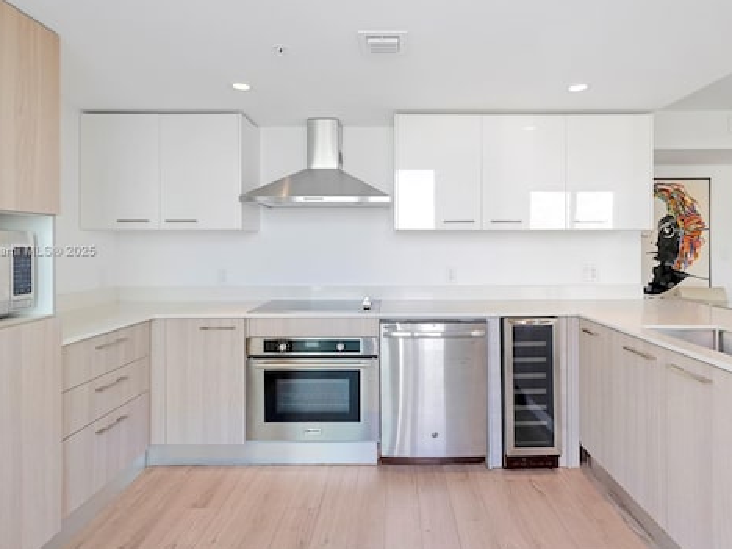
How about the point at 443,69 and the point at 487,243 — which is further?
the point at 487,243

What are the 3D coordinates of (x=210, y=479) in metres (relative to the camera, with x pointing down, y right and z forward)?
(1.15, -0.87, 2.74)

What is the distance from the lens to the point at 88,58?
225 cm

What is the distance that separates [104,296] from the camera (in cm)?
336

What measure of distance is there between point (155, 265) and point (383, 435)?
2.06 metres

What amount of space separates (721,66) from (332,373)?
263 centimetres

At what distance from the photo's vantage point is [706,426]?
5.09 feet

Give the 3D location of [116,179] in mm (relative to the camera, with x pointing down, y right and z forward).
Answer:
(-633, -1623, 3125)

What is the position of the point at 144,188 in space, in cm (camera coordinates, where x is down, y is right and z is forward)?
(-57, -144, 312)

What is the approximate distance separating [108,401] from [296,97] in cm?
193

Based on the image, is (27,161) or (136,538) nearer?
(27,161)

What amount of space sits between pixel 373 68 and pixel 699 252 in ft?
15.0

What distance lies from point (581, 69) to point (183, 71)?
79.6 inches

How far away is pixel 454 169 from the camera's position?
3.02 m

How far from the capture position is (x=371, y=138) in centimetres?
339

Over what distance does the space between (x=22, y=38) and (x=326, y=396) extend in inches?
86.3

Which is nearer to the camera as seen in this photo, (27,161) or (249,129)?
(27,161)

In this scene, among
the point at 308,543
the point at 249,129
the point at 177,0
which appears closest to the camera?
the point at 177,0

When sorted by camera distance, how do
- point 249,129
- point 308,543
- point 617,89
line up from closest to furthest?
1. point 308,543
2. point 617,89
3. point 249,129

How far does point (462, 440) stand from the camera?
2.74 m

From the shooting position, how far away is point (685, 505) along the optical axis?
1.69 metres

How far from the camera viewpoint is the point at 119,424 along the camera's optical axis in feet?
8.28

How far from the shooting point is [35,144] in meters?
1.86
